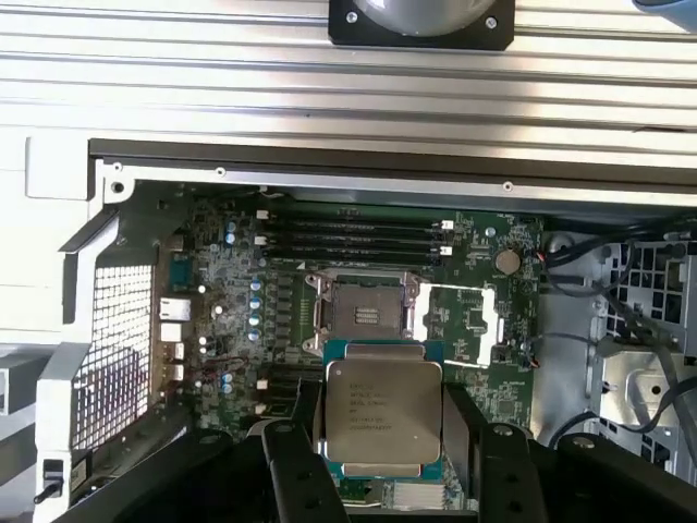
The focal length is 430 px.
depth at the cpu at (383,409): 15.8 centimeters
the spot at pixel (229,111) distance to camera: 37.6 centimeters
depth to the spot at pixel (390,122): 37.5 centimeters
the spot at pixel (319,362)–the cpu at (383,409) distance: 20.7 centimeters
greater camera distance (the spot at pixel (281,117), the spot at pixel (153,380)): the spot at pixel (281,117)
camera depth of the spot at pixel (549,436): 37.6 centimeters
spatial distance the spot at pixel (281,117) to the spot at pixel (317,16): 9.3 centimeters
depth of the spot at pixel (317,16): 37.4 centimeters
